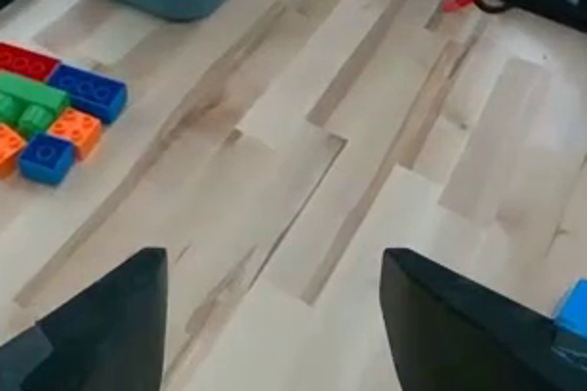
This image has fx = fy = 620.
The tiny blue one-stud block seen at (48, 155) remains still. In the picture, must the green brick seen at (27, 90) travel down or up to get to it? Return JSON.
Answer: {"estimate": "down"}
With fingers that open to 1.6 centimeters, is the tiny blue one-stud block seen at (48, 155) too wide for the gripper to close around it? Return JSON.
Answer: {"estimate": true}
The camera is staying still. Which way should the tiny blue one-stud block seen at (48, 155) move so it's centred from side to side in the photo? Return JSON.
Answer: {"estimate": "right"}
